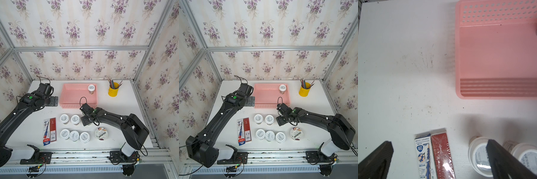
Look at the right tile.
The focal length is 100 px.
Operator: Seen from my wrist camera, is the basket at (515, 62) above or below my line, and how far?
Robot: 1.5 centimeters up
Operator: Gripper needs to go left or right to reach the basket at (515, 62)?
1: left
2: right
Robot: 2
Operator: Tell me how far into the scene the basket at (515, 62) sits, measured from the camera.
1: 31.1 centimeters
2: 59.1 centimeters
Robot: 1
